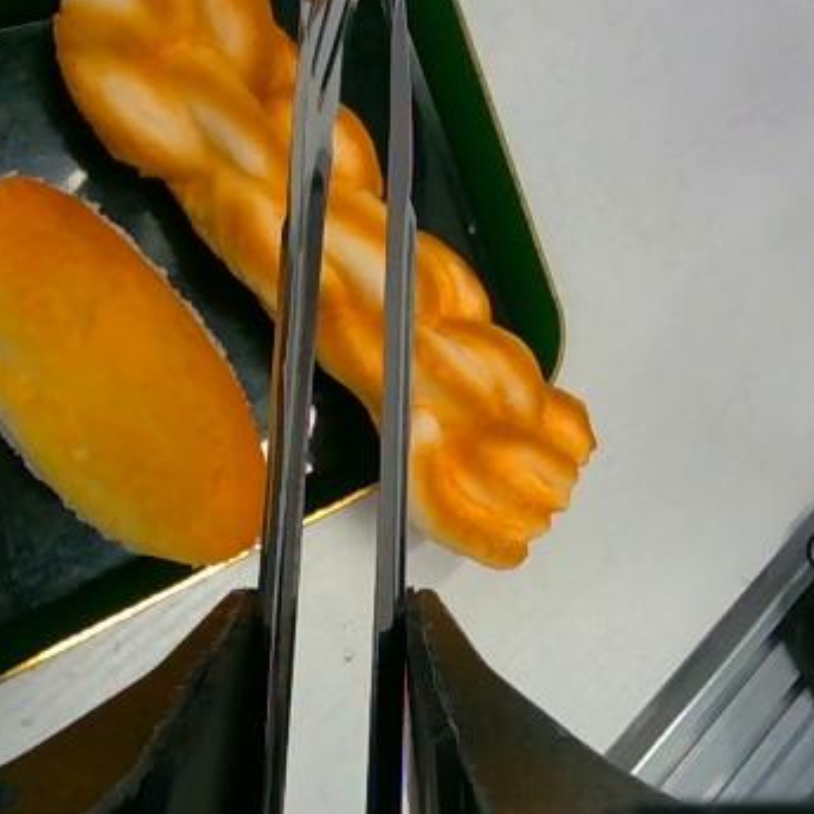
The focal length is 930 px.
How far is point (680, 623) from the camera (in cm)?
40.6
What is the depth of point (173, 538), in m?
0.250
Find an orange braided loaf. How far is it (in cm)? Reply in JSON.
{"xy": [178, 62], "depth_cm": 26.7}
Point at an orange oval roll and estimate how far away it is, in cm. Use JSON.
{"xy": [105, 382], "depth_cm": 23.5}
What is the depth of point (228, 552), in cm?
25.7
